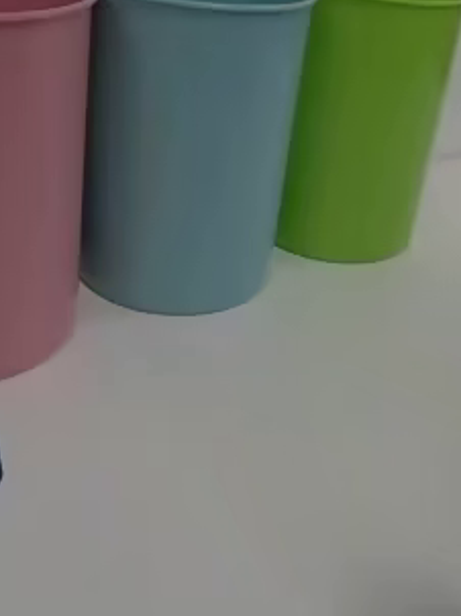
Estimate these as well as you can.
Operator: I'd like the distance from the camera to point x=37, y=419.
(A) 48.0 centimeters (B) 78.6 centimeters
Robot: A
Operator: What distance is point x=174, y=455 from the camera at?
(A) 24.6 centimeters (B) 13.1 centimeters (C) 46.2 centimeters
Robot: C
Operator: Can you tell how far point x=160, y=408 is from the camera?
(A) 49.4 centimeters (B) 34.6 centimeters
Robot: A
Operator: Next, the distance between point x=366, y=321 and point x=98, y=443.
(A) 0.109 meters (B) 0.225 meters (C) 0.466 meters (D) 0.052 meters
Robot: B
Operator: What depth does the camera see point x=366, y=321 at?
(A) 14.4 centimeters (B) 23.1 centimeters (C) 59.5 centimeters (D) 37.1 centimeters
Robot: C
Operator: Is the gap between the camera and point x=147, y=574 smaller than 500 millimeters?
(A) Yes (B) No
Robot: A
